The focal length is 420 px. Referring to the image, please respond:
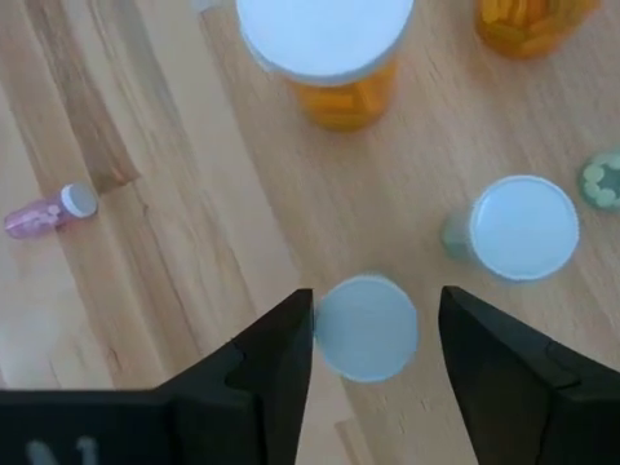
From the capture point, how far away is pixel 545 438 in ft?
0.192

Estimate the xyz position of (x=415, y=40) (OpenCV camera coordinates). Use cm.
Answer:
(4.1, -7.5, 16.1)

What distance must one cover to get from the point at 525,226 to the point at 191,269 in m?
0.276

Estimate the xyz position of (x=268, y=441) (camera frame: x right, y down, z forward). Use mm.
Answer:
(-6, 33, 66)

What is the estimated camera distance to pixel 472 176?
15.7 centimetres

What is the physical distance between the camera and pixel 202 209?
13.00 inches

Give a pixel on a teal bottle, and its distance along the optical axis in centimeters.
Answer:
[364, 327], 10.0 centimeters

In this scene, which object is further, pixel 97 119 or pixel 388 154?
pixel 97 119

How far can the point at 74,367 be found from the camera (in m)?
0.346

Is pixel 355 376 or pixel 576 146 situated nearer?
pixel 355 376

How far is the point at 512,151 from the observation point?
0.507 feet

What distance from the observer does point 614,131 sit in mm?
148

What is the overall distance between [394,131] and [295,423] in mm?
116

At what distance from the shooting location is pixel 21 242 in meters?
0.356

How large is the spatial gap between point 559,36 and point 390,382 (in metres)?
0.143

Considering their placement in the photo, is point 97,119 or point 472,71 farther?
point 97,119

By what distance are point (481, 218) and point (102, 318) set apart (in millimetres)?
327

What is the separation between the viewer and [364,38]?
0.099 meters
